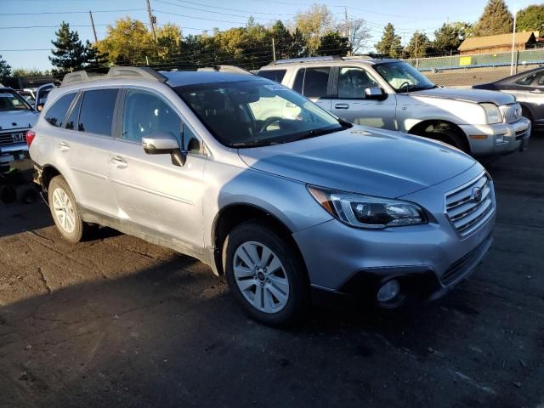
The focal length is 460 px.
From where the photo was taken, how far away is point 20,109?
33.8 ft

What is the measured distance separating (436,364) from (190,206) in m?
2.03

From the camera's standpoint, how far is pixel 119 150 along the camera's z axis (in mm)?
4152

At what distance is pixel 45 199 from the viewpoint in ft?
18.5

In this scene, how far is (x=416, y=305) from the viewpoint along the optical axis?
9.36 ft

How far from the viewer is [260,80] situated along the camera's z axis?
4629mm

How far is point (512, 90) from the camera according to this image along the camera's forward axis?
10078 mm

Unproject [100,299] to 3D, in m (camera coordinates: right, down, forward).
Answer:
(-1.47, 0.82, 3.93)

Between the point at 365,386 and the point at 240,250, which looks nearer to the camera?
the point at 365,386

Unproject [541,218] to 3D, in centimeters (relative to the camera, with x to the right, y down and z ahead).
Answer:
(299, 17, 511)

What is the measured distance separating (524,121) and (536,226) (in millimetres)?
3039

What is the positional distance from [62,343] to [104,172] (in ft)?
5.49

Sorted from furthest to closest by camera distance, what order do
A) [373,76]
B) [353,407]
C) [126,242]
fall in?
[373,76], [126,242], [353,407]

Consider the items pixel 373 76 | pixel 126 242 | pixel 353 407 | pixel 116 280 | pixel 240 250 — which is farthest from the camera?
pixel 373 76

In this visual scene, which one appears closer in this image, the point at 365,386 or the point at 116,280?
the point at 365,386

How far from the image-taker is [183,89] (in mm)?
3883

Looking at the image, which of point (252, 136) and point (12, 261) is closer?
point (252, 136)

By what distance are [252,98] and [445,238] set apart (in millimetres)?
2219

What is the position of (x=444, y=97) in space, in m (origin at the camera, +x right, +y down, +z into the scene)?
(2.60, -1.61, 6.93)

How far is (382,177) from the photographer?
2.96m

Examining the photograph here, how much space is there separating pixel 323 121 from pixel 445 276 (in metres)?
2.01

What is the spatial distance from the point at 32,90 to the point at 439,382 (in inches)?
1040

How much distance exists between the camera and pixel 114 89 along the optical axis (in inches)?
173
